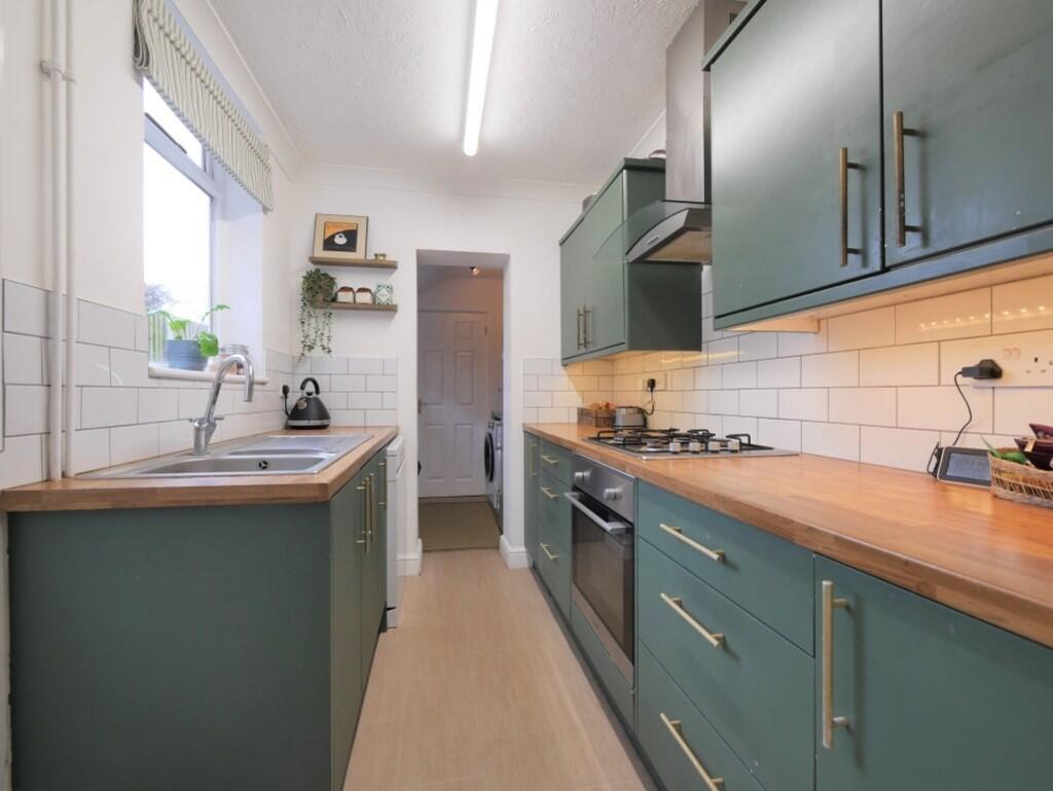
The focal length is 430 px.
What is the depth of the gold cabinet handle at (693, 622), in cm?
91.3
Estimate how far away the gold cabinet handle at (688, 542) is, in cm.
91.3
